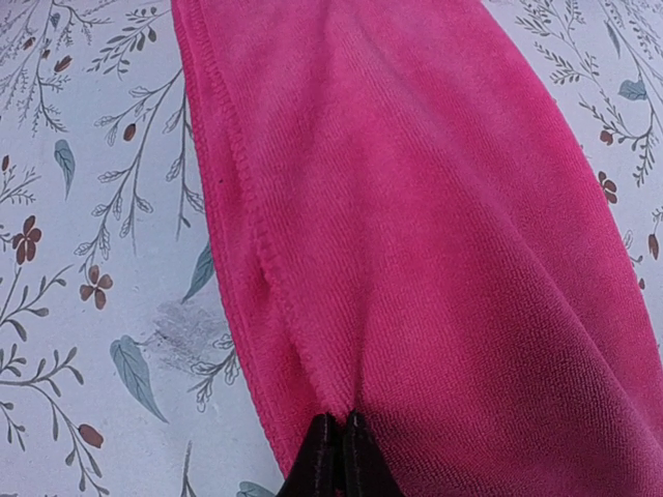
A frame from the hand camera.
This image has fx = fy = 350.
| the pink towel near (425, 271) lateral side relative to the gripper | Right |
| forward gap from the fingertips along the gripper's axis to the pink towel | 1 inch |
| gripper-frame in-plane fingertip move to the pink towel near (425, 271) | Right 27 mm, then up 35 mm |
